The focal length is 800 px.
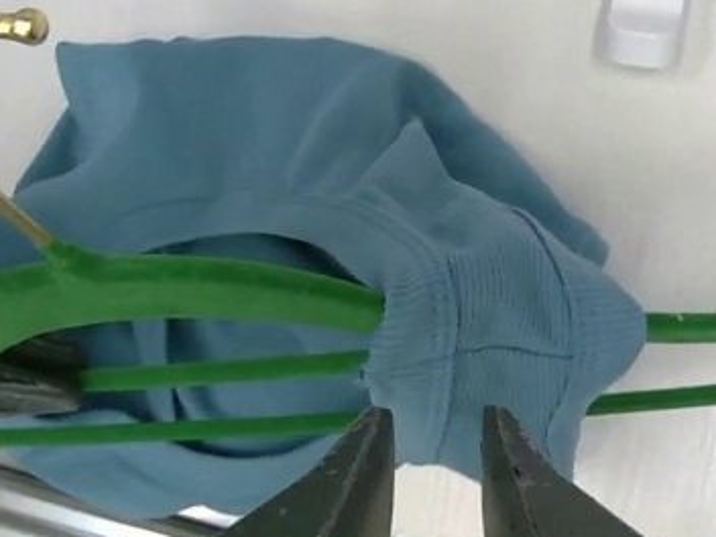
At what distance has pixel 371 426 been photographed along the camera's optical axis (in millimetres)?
129

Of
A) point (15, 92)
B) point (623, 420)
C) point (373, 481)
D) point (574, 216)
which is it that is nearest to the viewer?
point (373, 481)

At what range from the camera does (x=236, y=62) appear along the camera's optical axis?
36.1 cm

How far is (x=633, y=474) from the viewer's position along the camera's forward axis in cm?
32.3

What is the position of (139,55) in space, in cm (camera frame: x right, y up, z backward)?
(-9.2, 9.1, -36.0)

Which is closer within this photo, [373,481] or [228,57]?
[373,481]

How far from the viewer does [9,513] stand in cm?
41.9

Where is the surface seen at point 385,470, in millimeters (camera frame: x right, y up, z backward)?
(5, -33, -130)

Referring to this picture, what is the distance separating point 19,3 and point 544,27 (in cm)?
26.8

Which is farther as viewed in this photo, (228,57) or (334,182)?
(228,57)

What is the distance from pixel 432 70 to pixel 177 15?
0.430 ft

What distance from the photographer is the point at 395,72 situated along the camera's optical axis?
0.35 meters

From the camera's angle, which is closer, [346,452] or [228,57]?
[346,452]

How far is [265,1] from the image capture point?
390 millimetres

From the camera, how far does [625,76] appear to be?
33.5cm

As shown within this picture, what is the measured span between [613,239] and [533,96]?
0.07 m

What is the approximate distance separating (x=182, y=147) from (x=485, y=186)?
0.427 feet

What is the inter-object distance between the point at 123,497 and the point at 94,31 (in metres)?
0.23

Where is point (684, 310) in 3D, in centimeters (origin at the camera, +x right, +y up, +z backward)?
(13.7, -1.7, -32.1)

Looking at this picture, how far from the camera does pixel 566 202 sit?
0.34 metres

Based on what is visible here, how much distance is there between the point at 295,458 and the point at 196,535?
0.09 metres

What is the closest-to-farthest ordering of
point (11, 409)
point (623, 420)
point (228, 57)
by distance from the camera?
point (11, 409), point (623, 420), point (228, 57)

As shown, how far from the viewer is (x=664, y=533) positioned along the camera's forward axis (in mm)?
317
